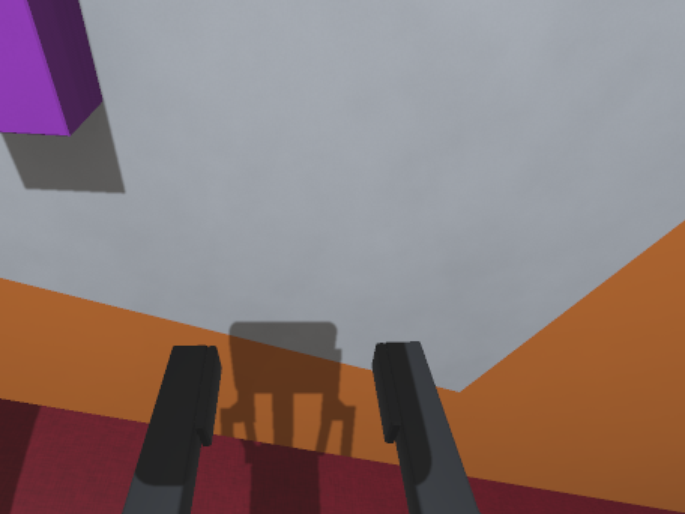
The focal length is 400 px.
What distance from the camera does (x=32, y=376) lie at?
260 millimetres

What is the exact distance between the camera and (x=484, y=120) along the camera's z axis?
0.176 metres

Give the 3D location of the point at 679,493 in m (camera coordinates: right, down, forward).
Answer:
(0.377, 0.269, 0.511)

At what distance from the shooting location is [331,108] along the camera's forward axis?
0.537 feet

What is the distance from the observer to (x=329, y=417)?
332 millimetres

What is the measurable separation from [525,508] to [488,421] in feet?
1.625

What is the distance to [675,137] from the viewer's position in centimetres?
19.3

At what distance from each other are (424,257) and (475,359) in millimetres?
110

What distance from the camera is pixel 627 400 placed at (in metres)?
0.351

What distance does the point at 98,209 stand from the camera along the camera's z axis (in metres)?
0.180

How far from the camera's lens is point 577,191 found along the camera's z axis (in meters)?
0.206

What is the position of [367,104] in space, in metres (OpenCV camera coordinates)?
(0.009, -0.061, 0.165)

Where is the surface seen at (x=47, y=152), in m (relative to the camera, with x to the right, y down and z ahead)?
(-0.128, -0.045, 0.159)

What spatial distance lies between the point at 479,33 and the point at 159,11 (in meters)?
0.114

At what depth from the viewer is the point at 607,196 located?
210 mm

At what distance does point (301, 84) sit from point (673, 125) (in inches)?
6.22
